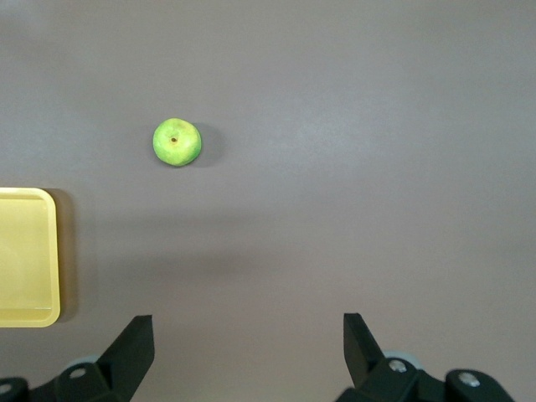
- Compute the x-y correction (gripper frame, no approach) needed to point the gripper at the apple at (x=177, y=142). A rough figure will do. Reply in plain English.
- 5 inches to the left and 5 inches up, roughly.
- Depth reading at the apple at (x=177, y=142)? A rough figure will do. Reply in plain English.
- Approximately 21 inches.
